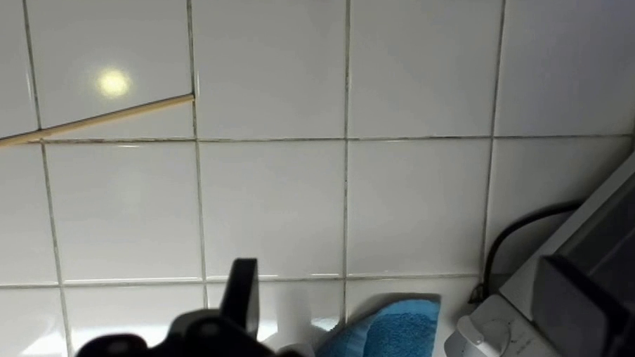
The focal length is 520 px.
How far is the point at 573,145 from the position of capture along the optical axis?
408 millimetres

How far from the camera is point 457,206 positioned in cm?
40.9

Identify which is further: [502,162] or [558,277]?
[502,162]

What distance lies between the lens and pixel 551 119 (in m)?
0.403

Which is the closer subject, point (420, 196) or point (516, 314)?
point (516, 314)

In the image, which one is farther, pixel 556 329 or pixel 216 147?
pixel 216 147

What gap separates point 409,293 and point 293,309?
96 millimetres

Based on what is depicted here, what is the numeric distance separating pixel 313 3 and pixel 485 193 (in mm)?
194

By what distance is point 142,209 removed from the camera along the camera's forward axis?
15.28 inches

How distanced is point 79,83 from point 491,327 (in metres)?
0.344

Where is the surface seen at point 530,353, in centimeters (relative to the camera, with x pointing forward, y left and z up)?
(32.8, -13.6, -11.3)

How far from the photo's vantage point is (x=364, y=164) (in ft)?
1.301

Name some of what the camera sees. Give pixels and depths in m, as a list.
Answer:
- oven knob (482, 343): 0.341 m
- thin stick (72, 126): 0.373 m

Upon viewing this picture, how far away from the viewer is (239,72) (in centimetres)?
37.6

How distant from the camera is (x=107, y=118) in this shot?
0.374 m

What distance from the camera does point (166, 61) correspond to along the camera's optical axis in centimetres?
37.1

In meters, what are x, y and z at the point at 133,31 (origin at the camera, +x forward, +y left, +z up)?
(0.365, 0.130, 0.102)

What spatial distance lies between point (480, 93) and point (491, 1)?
0.064 m
